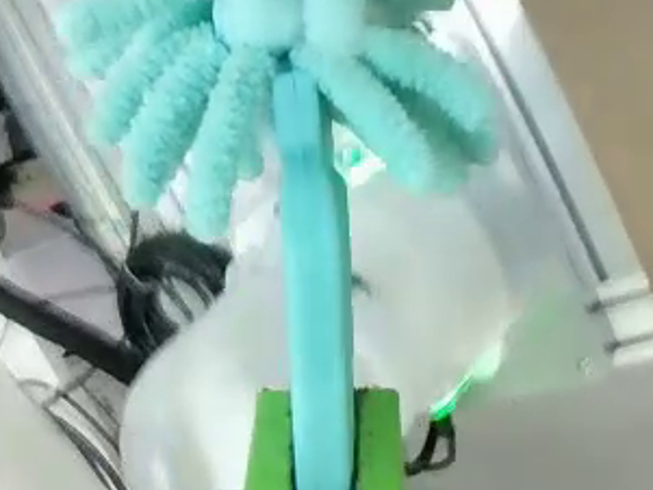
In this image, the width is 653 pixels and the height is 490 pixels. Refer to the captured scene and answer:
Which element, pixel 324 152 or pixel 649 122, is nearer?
pixel 324 152

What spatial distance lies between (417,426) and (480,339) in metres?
0.07

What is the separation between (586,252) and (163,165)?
1.258 ft

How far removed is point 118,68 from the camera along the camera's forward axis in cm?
11.4

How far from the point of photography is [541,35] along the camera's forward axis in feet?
0.91

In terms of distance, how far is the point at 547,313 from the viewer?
47.4 centimetres

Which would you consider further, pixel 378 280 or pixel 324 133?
pixel 378 280

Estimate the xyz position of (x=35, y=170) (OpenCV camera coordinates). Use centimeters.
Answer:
(-26.5, -6.8, 67.9)

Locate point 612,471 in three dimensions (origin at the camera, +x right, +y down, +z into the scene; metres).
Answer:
(0.525, 0.417, 1.333)

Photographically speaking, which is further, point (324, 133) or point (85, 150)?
point (85, 150)

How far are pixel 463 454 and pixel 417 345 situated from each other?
1.19m

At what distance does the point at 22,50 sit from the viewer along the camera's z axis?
0.64m

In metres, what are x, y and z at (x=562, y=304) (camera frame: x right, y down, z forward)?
(0.146, 0.037, 0.470)

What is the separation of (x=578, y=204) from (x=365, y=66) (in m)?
0.36

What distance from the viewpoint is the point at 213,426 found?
1.027 ft

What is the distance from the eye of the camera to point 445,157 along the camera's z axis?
113 millimetres

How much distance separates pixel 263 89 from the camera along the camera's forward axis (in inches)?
4.28

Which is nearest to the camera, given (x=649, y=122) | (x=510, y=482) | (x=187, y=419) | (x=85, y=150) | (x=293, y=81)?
(x=293, y=81)

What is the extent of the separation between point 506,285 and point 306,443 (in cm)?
36.6

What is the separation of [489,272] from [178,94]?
365 millimetres

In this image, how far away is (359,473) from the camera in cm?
11.9

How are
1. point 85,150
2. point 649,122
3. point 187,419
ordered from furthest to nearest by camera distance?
1. point 85,150
2. point 187,419
3. point 649,122

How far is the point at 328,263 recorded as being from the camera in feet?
0.38
